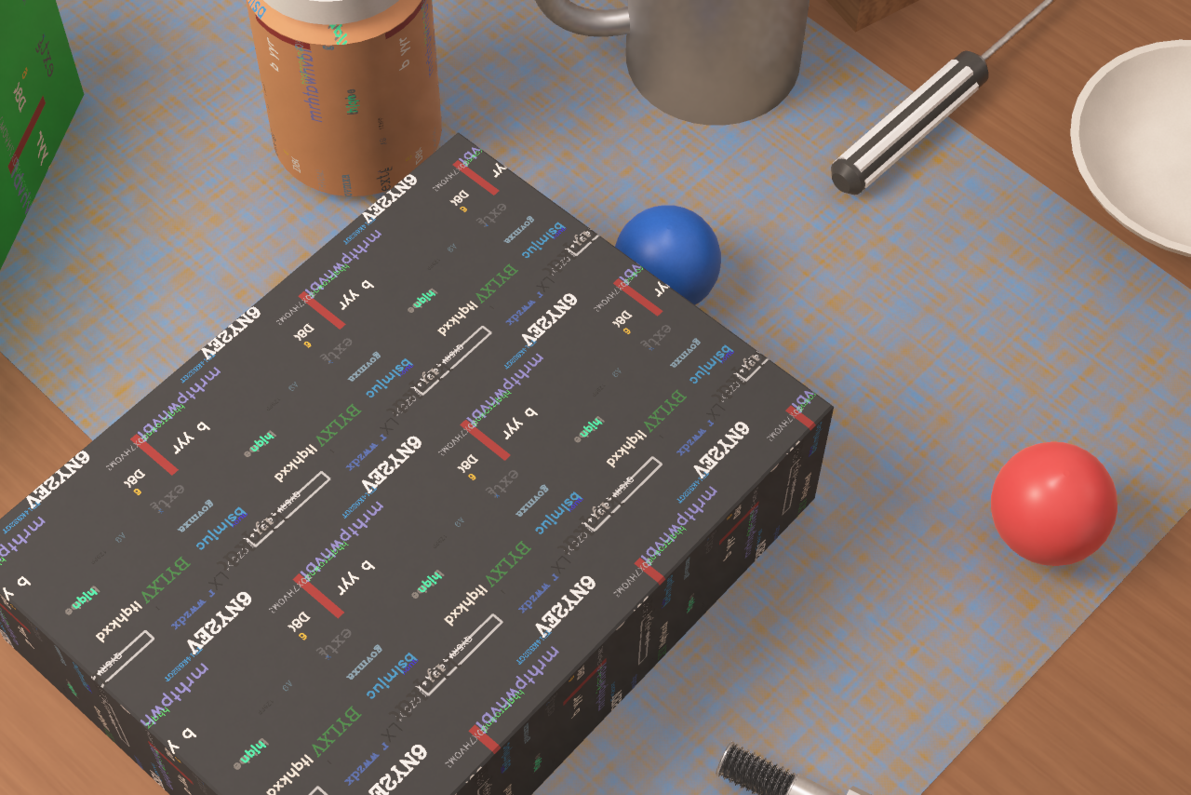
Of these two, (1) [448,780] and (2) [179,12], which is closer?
(1) [448,780]

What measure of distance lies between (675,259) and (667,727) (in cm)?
15.8

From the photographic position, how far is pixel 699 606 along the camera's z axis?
66.3 centimetres

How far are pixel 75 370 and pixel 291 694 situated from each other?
18.2 centimetres

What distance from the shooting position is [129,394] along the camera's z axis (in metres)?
0.715

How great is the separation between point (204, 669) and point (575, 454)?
127 mm

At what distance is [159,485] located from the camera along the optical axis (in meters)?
0.628

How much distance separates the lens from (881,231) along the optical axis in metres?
0.755

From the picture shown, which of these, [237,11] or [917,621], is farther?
[237,11]

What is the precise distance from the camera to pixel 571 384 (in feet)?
2.128

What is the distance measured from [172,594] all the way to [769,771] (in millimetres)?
185

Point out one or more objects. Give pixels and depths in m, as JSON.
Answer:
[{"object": "ball", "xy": [674, 249], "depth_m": 0.706}]

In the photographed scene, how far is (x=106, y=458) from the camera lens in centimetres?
63.3

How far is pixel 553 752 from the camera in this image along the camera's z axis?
2.074 ft

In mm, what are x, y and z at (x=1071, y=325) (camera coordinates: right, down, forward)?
(166, -25, 735)

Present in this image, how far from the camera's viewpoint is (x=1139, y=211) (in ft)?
2.477

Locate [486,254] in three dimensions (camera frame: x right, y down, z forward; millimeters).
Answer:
(-35, -46, 674)

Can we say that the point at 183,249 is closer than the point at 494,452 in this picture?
No
